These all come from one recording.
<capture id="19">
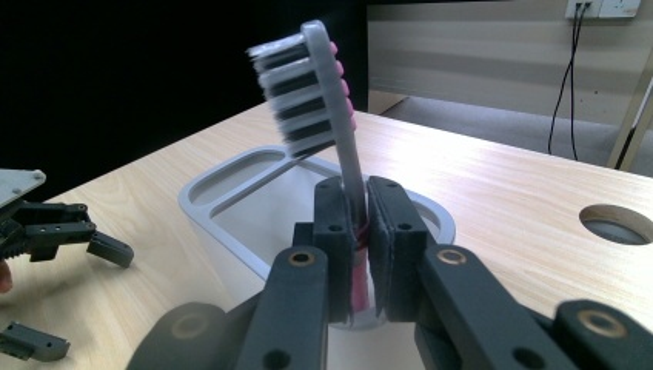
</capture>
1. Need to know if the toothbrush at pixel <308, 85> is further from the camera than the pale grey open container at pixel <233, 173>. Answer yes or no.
no
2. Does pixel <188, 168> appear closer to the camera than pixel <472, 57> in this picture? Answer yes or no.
yes
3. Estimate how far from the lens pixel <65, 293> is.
30.1 centimetres
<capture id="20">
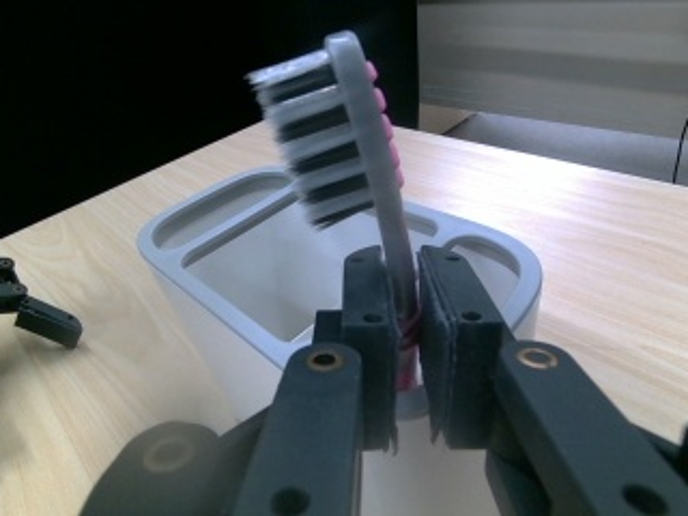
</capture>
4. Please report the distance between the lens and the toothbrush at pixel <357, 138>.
8.0 centimetres
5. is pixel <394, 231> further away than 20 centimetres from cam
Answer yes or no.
no
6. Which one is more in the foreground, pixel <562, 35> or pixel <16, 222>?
pixel <16, 222>
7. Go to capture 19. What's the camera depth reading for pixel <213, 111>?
120.1 centimetres
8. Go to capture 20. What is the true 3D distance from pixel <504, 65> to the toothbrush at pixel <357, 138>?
155.3 centimetres
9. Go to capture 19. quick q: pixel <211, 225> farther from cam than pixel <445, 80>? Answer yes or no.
no
